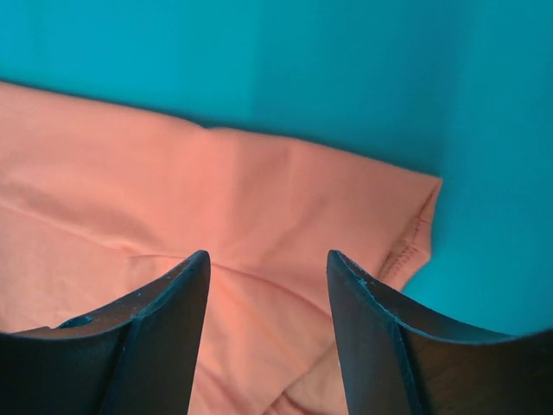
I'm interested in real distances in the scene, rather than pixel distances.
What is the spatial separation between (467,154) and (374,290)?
0.105m

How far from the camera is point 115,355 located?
0.199 feet

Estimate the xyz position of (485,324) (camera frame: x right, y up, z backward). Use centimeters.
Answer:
(11.0, -6.0, -17.7)

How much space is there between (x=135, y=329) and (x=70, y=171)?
26.0 centimetres

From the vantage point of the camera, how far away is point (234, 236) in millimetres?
222

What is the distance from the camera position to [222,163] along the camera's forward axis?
0.705 ft

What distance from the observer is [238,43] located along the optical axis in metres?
0.199

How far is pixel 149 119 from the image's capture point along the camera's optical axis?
234 millimetres

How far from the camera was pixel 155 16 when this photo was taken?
0.219 m

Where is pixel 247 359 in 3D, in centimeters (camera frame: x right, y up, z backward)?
(-2.0, -10.5, -23.7)

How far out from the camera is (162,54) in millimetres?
223

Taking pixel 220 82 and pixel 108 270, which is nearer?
pixel 220 82

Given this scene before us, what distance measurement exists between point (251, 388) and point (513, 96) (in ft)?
0.794

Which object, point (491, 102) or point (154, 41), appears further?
point (154, 41)

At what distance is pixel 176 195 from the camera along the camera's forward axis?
0.234 meters

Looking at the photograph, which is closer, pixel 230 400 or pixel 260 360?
pixel 260 360

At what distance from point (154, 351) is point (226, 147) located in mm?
151
